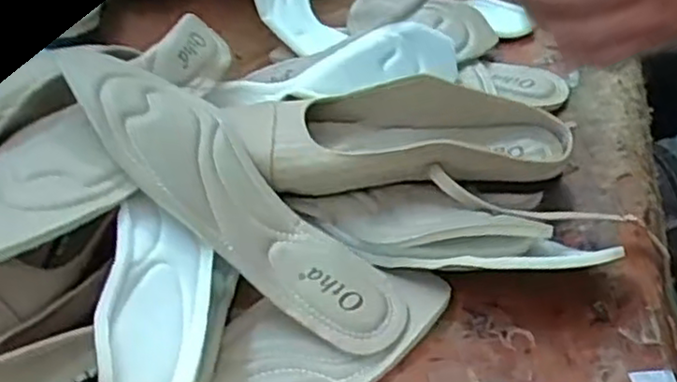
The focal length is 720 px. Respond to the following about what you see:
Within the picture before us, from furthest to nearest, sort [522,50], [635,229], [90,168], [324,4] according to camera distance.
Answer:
[324,4] → [522,50] → [635,229] → [90,168]

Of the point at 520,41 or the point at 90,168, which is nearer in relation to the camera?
the point at 90,168

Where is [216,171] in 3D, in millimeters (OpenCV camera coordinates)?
(-71, -11, 422)

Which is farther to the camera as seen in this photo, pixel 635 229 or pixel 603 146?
pixel 603 146

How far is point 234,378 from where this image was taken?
15.43 inches

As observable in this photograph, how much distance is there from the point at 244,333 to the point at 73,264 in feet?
0.354

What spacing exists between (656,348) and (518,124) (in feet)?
0.618

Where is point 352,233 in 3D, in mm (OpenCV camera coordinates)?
(9, 27, 453)

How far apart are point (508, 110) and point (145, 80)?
24.8 centimetres

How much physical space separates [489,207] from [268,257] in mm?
135

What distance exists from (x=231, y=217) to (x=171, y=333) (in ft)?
0.258

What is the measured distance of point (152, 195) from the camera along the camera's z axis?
0.397 metres

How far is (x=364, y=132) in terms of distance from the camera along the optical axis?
1.756ft

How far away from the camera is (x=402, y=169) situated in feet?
1.495

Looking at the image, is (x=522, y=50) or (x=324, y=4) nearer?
(x=522, y=50)

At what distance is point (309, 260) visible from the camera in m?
0.413

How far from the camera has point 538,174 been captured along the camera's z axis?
47.6 centimetres

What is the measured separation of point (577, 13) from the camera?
1.388 ft

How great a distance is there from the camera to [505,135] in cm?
51.4

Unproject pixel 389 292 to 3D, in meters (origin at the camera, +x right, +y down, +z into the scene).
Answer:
(0.029, 0.058, 0.415)

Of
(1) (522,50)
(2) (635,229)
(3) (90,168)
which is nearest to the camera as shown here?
(3) (90,168)

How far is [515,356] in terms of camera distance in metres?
0.401

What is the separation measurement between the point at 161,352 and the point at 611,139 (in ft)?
1.185
